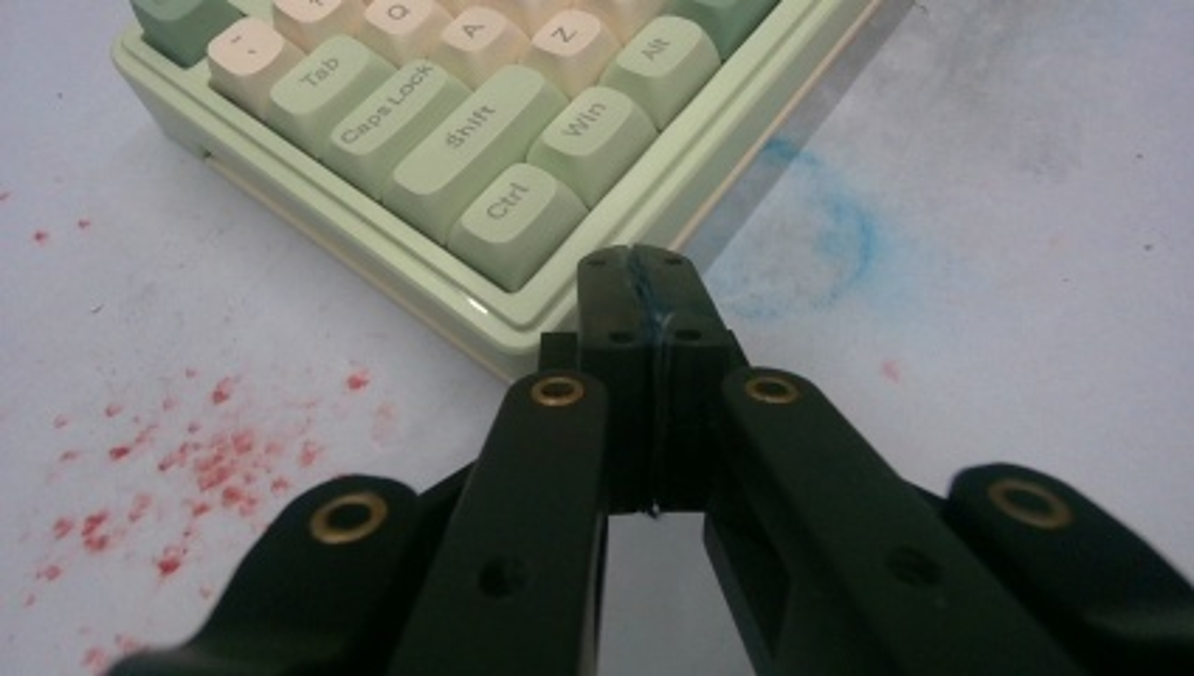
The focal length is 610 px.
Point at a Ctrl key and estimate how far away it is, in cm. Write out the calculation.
Location: (511, 212)
Edge pixels: (476, 269), (556, 178)
Size in the image = sqrt((556 - 476)^2 + (269 - 178)^2) = 121 px
True size: about 2.3 cm
Distance = focal length * true size / size in the image = 610 * 2.3 / 121 = 11.6 cm
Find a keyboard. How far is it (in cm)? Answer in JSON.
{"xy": [466, 156], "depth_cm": 11.8}
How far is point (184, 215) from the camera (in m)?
0.162
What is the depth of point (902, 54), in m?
0.153
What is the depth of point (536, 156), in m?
0.121
